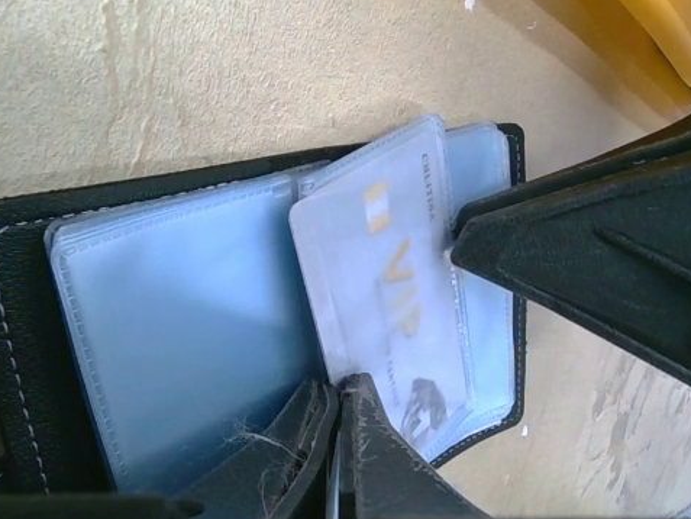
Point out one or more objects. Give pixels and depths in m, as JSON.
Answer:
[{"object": "open card holder", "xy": [6, 321], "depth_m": 0.097}]

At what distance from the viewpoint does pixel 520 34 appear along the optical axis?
19.7 cm

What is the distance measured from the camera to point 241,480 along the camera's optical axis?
0.265 ft

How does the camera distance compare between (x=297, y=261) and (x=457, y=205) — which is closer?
(x=297, y=261)

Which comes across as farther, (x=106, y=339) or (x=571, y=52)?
(x=571, y=52)

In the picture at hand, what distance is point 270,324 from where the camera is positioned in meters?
0.13

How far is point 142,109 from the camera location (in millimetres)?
112

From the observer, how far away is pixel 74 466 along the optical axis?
0.351ft

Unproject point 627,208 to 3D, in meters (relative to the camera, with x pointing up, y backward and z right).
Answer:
(0.013, -0.150, 0.069)

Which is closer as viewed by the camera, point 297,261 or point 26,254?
point 26,254

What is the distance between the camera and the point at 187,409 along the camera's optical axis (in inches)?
4.74

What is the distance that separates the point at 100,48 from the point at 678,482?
20.12 inches

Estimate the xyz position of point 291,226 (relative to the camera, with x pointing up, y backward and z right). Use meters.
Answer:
(0.007, -0.128, -0.011)

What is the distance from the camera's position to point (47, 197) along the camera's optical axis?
0.10 metres

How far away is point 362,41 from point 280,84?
28 millimetres

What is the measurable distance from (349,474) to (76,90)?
0.245 ft

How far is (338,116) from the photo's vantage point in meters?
0.15

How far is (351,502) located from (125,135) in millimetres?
74
